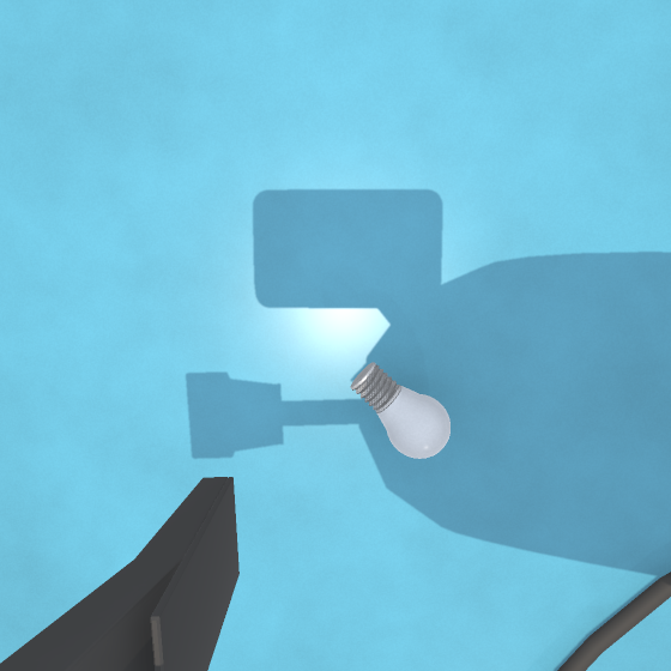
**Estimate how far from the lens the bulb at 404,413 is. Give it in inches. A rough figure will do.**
Somewhere near 6 inches.

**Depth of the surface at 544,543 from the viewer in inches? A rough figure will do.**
Roughly 7 inches from the viewpoint.

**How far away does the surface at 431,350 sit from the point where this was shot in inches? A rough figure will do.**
Close to 7 inches.

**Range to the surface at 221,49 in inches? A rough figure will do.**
About 6 inches.

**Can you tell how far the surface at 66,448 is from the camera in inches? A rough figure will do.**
I'd say 7 inches.

